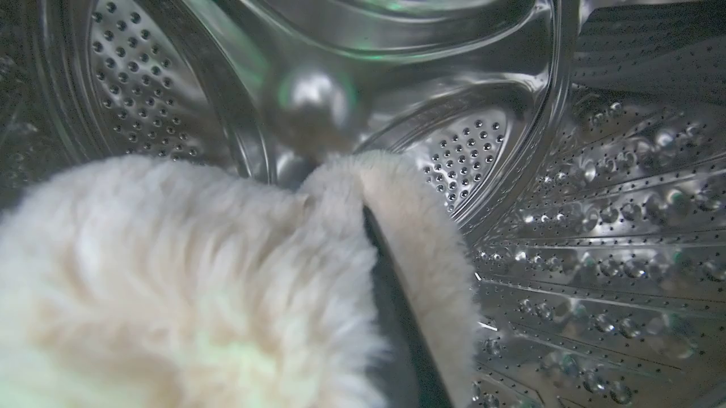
Q1. I'd like to know the distance between the surface at (x=330, y=151) and the surface at (x=266, y=94).
A1. approximately 0.09 metres

Q2. Of the surface at (x=323, y=140) and the surface at (x=359, y=41), which one is farther from the camera?
A2. the surface at (x=323, y=140)

Q3. does the camera sit more than 0.2 metres from the surface at (x=304, y=102)
Return a boolean.
A3. true

Q4. What's the distance from my viewpoint to the surface at (x=330, y=151)?
A4. approximately 0.32 metres

Q5. What's the distance from my viewpoint to the surface at (x=266, y=94)?
A5. approximately 0.28 metres

